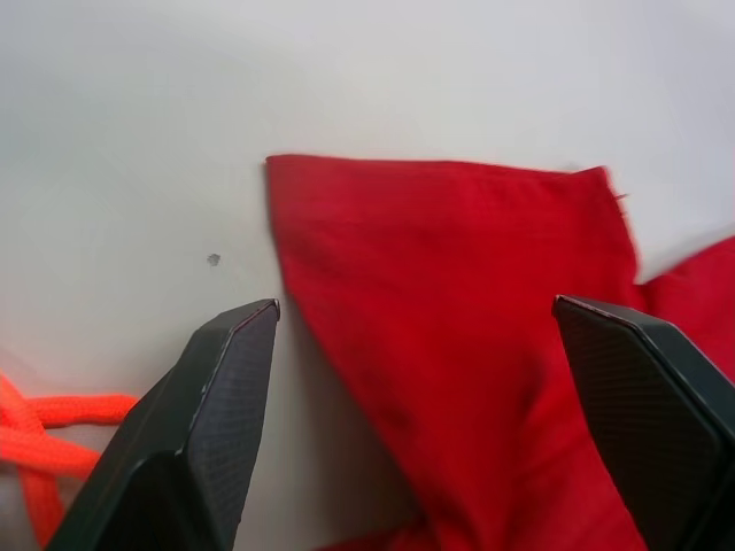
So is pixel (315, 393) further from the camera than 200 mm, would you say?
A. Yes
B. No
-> B. No
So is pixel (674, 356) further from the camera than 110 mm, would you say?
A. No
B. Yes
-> A. No
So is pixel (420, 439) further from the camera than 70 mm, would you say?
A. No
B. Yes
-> B. Yes
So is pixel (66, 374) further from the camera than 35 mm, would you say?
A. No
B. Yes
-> B. Yes
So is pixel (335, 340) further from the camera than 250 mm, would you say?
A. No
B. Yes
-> A. No
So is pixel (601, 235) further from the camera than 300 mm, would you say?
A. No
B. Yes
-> A. No
